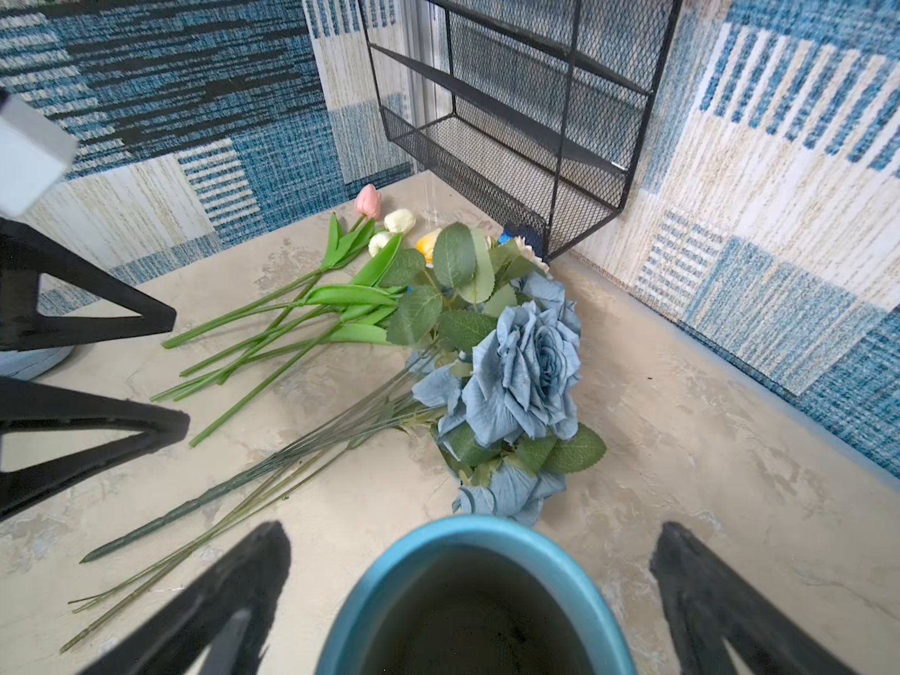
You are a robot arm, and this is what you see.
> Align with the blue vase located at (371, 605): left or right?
left
